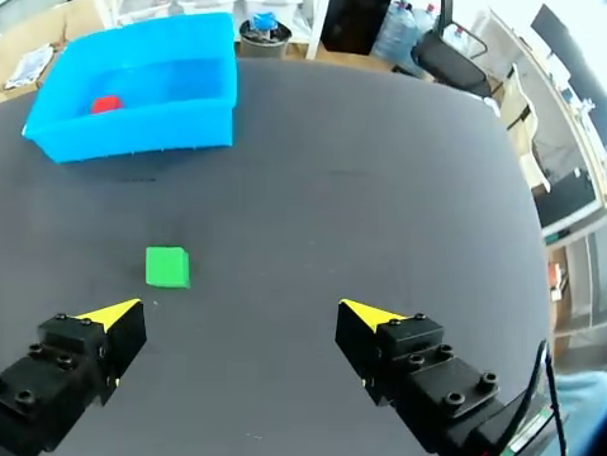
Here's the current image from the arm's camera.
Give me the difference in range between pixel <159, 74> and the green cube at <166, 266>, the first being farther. Pixel <159, 74> is more remote from the camera than the green cube at <166, 266> by 8.2 centimeters.
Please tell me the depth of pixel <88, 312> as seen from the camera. The z-distance from the camera to pixel <88, 312> is 17.5 centimeters.
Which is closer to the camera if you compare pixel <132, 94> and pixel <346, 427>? From the camera's viewpoint, the closer of pixel <132, 94> and pixel <346, 427> is pixel <346, 427>.
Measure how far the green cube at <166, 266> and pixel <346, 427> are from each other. The vector from the green cube at <166, 266> to pixel <346, 427> has a length of 21.7 centimeters.
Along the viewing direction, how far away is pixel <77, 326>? From where the picture was taken, pixel <77, 326> is about 5.8 centimeters away.
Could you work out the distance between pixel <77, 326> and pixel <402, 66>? The distance separating pixel <77, 326> and pixel <402, 66> is roughly 187.1 centimeters.
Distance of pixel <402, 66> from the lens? The depth of pixel <402, 66> is 141.8 centimeters.
